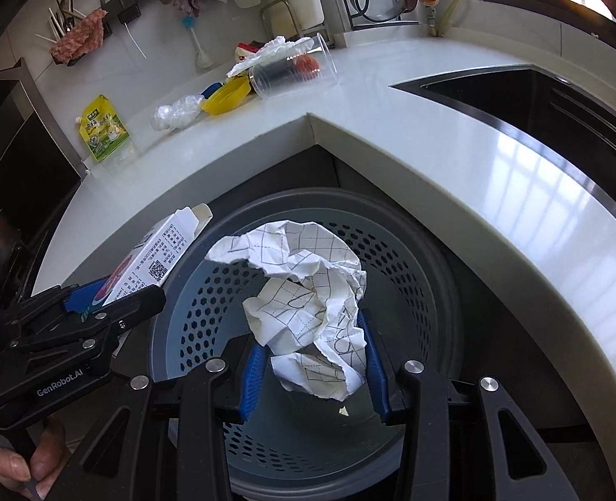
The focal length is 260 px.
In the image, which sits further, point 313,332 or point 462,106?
point 462,106

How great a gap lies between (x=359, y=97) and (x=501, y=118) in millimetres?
283

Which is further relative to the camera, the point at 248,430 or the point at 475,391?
the point at 248,430

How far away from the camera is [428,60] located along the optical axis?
285mm

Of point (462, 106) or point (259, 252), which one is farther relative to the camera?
point (462, 106)

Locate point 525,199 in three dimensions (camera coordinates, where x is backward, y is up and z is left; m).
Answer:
(-0.097, 0.028, -0.114)

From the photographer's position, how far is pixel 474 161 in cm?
12.3

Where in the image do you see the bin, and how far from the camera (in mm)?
(396, 274), 238 mm

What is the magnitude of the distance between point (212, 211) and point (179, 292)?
91 mm

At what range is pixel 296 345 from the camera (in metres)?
0.097

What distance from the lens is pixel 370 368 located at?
8.4 centimetres

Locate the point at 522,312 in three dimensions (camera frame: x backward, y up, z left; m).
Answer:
(-0.094, -0.031, -0.108)

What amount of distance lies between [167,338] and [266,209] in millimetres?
165

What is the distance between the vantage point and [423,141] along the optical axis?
14.6cm

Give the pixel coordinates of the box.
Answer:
(154, 258)

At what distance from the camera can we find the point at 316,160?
0.266 metres

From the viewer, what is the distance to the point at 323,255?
0.113 m

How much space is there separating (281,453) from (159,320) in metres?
0.172

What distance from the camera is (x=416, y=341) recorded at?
0.221 m
